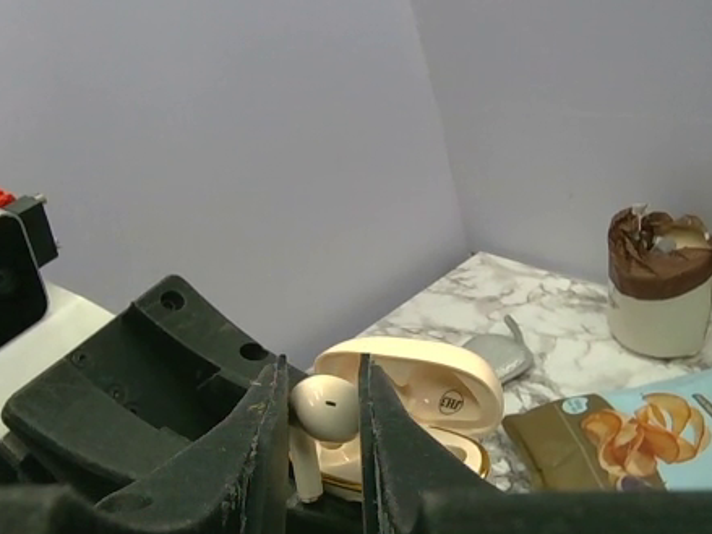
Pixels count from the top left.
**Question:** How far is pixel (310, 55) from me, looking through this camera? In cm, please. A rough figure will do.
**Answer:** 83 cm

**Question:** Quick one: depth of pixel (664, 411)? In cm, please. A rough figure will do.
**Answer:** 59 cm

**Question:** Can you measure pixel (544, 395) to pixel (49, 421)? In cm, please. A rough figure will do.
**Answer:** 63 cm

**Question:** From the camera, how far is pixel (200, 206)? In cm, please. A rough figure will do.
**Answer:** 78 cm

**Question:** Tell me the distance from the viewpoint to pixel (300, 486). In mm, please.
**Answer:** 152 mm

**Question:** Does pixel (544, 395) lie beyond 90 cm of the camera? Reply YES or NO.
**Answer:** NO

